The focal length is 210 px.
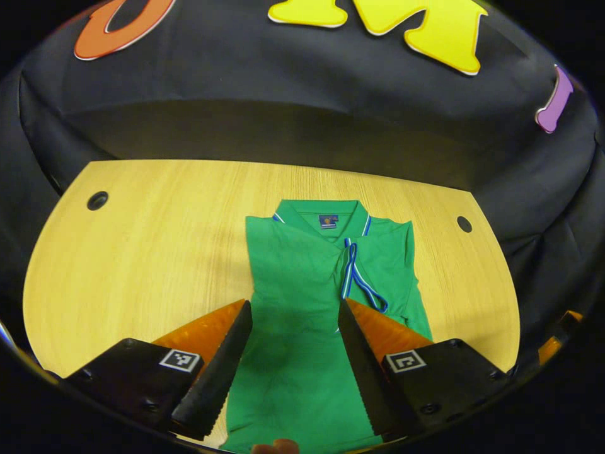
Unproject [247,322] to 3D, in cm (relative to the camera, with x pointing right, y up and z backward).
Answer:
(-4.0, -7.7, -12.6)

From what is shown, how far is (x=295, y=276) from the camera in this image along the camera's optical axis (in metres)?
0.252

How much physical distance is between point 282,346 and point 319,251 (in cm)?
15.0

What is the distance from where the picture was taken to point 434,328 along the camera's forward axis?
0.744 ft

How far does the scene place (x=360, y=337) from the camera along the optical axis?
9.0cm

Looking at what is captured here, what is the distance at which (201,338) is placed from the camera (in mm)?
81

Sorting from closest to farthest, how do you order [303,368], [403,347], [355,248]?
[403,347]
[303,368]
[355,248]

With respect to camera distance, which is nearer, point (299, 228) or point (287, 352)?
point (287, 352)

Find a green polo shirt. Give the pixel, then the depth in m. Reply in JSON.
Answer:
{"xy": [300, 297], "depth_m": 0.238}

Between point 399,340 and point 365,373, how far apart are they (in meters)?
0.026

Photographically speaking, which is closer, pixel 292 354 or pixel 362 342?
pixel 362 342

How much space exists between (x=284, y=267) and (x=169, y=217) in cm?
21.3

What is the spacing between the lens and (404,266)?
0.922 ft

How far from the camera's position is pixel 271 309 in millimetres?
227

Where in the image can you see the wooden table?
(149, 239)

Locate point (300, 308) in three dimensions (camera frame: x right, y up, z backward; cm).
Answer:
(-0.3, -11.4, -23.1)

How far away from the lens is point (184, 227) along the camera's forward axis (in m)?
0.278

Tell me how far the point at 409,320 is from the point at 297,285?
0.561ft

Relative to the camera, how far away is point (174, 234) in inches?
10.64
